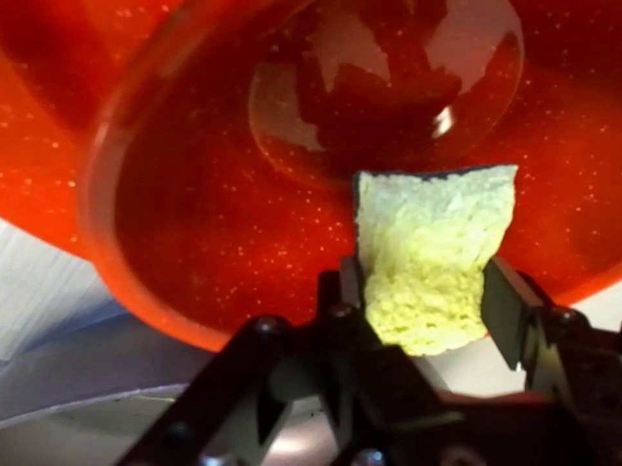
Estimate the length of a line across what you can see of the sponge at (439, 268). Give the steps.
Real span ≈ 6.3 cm
Opposite edges: (435, 175), (443, 352)
Span in pixels = √((443 - 435)² + (352 - 175)²) = 177 px
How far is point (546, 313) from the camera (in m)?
0.13
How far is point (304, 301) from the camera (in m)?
0.19
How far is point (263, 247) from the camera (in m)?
0.18
